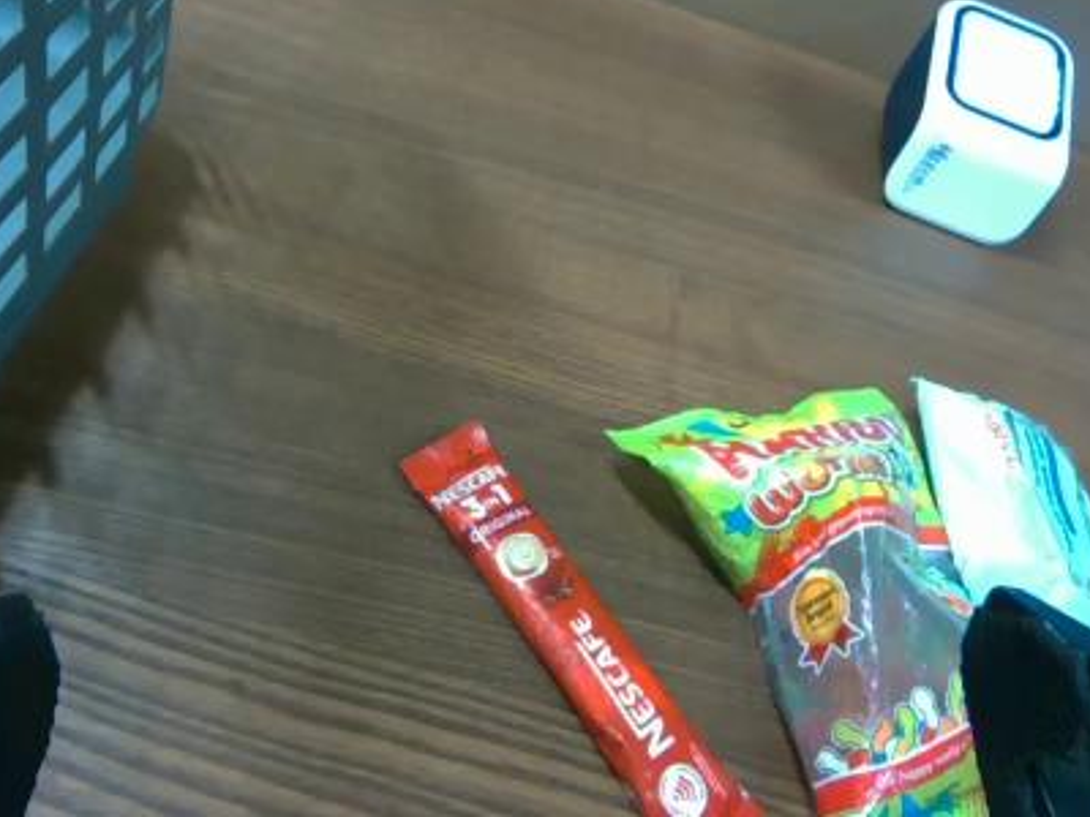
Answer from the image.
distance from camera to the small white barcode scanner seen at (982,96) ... 50 cm
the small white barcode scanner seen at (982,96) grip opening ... 10 cm
